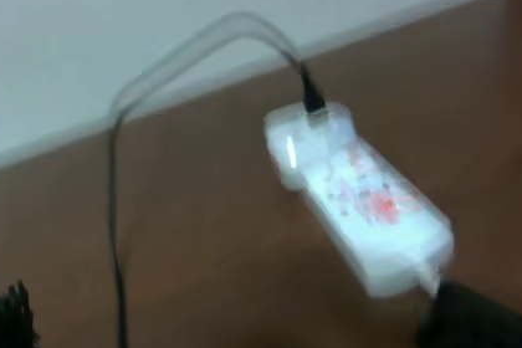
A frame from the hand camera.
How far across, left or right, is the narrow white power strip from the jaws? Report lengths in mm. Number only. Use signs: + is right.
113

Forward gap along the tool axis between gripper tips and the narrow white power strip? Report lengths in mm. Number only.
163

